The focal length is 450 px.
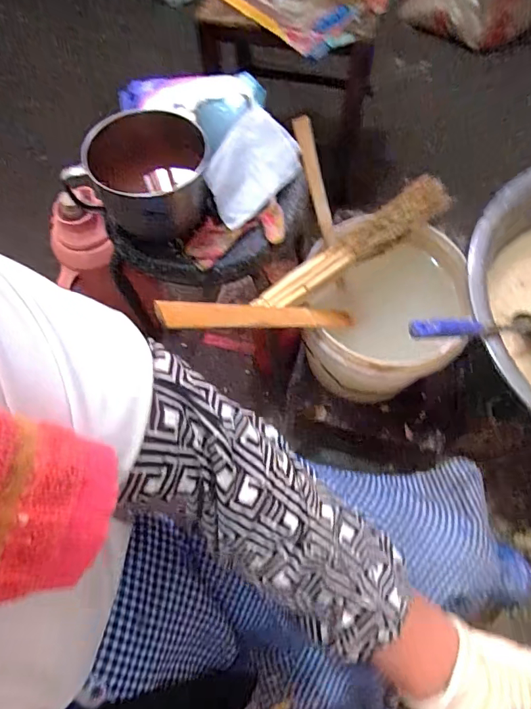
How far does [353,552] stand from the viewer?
297 mm

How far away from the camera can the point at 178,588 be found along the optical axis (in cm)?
34.3

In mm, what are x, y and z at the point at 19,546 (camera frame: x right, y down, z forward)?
(-86, 68, 157)

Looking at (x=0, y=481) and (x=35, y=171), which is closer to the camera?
(x=0, y=481)

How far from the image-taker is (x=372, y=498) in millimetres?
433

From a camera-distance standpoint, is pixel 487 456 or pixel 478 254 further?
pixel 487 456

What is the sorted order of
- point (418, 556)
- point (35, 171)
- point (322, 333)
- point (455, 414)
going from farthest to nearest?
point (455, 414), point (35, 171), point (322, 333), point (418, 556)

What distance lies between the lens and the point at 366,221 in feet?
2.155

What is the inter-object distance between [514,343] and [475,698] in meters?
0.520

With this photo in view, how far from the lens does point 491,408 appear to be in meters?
0.755

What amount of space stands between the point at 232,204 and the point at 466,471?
43.9 cm

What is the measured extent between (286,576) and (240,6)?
1.012 metres

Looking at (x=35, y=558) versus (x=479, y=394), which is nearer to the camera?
(x=35, y=558)

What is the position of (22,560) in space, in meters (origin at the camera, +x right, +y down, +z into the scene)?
(-0.086, 0.073, 0.158)

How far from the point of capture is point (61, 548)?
0.168 metres

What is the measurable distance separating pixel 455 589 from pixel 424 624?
0.111 meters

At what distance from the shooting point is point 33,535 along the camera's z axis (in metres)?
0.159

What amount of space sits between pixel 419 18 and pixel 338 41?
0.768 meters

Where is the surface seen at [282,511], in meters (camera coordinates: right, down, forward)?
(0.010, 0.098, 0.278)

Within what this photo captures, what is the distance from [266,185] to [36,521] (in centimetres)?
53.3

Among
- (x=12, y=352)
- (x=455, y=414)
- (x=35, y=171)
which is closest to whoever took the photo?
(x=12, y=352)

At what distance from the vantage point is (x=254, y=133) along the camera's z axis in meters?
0.602

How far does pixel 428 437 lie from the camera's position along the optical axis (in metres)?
0.803
